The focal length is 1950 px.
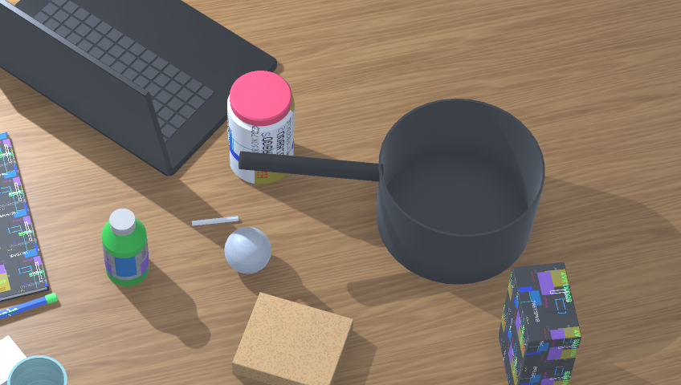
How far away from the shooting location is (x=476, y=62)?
255.9 cm

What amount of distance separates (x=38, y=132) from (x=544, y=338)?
2.391 ft

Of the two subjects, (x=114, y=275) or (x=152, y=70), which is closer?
(x=114, y=275)

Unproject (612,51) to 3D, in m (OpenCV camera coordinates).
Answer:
(0.360, -0.187, 2.576)

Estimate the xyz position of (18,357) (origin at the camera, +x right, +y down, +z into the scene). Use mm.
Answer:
(-371, 190, 2242)

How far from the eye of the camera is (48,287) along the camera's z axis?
2342mm

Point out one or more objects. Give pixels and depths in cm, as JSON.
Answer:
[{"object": "bottle", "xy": [125, 249], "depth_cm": 228.8}]

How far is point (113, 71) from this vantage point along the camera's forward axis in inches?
89.26

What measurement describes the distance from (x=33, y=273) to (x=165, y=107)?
0.29m

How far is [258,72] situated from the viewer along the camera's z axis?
2.36 meters

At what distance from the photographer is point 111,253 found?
7.543 ft

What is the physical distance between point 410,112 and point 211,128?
270mm

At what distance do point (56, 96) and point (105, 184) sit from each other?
13.6 centimetres

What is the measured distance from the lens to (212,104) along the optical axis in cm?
249.2

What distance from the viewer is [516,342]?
2.22 metres

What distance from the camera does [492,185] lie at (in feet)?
8.03

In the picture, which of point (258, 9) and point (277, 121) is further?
point (258, 9)
